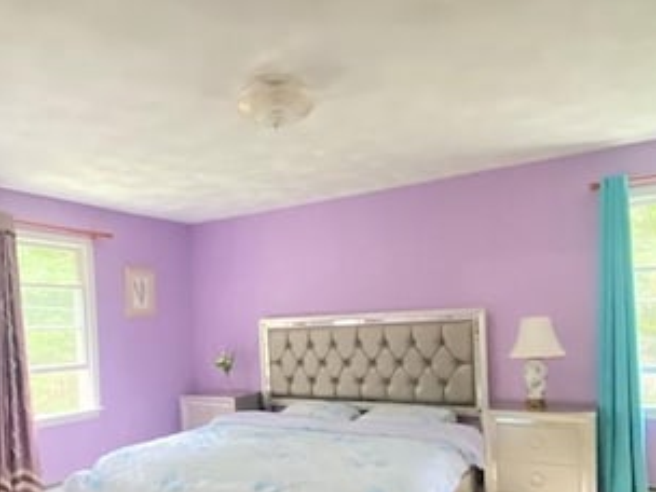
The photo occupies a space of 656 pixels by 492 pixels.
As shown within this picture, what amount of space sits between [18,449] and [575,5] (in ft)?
13.3

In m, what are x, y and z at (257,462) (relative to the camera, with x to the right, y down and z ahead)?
(-0.40, 1.20, 3.15)

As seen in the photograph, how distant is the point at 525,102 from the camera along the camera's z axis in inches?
129

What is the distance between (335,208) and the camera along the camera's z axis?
17.2 feet

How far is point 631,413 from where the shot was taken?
3896mm

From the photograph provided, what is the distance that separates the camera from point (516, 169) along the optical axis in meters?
4.56

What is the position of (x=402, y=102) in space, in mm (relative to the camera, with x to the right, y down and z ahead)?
(340, -670, 3137)

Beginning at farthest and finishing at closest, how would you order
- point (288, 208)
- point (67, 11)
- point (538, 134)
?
1. point (288, 208)
2. point (538, 134)
3. point (67, 11)

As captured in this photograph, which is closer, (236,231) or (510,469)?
(510,469)

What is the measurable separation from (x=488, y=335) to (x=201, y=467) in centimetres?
241

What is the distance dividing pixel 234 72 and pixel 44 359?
312cm

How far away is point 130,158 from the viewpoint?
12.4 ft

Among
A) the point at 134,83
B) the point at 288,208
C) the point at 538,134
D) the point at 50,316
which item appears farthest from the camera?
the point at 288,208

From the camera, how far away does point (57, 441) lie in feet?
14.3

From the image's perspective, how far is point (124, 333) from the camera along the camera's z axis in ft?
16.8

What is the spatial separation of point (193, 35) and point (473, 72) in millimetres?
1237

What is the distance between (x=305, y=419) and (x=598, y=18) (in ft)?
9.84

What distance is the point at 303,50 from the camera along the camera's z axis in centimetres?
249

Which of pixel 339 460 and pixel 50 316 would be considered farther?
pixel 50 316

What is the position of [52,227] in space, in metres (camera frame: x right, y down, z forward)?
(-2.18, -0.13, 4.61)

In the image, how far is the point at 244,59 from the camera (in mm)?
2514

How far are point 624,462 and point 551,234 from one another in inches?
62.6

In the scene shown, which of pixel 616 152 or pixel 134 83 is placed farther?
pixel 616 152
